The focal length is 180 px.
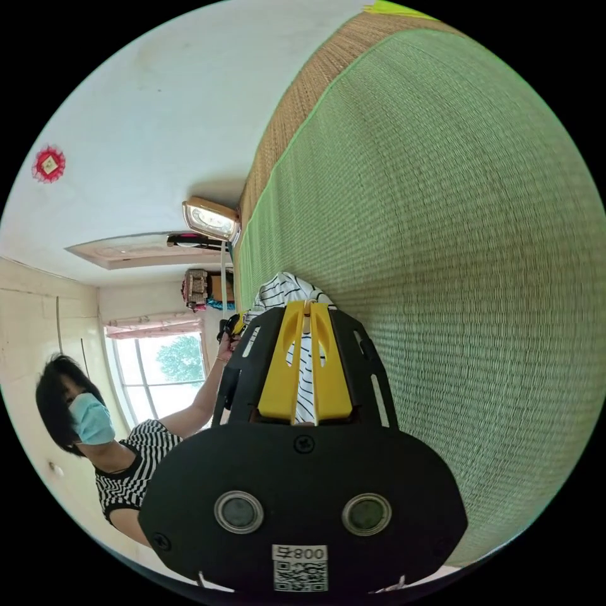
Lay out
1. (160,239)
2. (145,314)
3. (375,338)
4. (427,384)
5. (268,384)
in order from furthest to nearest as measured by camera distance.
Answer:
1. (145,314)
2. (160,239)
3. (375,338)
4. (427,384)
5. (268,384)

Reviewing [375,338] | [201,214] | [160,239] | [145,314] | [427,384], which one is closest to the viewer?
[427,384]

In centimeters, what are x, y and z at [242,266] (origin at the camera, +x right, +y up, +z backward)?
(-33.5, 24.1, -93.6)

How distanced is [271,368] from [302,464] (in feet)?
0.138

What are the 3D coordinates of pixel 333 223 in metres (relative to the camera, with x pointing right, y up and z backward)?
(0.041, 0.114, -0.219)

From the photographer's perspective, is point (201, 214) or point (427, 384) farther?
point (201, 214)

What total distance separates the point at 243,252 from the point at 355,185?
82.9 cm

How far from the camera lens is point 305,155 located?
0.259 metres

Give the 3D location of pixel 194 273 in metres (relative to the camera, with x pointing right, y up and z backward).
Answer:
(-1.562, 0.511, -2.231)

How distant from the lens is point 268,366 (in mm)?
75

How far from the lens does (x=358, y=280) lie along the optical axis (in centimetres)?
18.8

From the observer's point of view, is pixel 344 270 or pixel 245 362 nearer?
pixel 245 362

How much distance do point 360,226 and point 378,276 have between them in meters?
0.060

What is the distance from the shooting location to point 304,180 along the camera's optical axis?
274 millimetres

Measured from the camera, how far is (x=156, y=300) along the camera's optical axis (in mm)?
2485

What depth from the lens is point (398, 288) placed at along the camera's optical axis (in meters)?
0.144

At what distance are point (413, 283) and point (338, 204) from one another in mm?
145

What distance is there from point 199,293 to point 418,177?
8.898ft

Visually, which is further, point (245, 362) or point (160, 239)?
point (160, 239)

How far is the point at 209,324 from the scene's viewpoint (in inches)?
118.94

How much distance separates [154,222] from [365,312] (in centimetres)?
146.7

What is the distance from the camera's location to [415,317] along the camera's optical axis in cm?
12.9

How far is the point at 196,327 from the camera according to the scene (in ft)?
9.402
